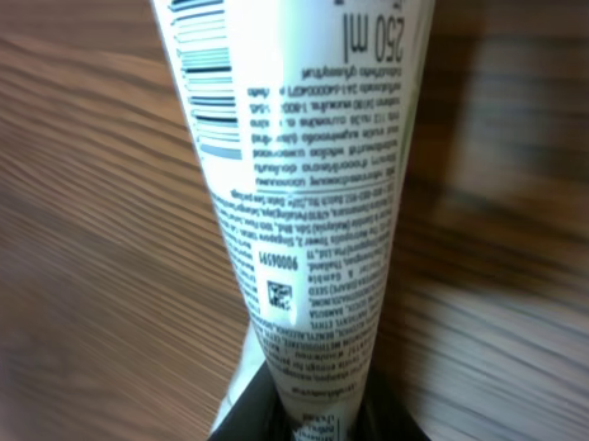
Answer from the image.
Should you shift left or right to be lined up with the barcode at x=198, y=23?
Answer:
That's left.
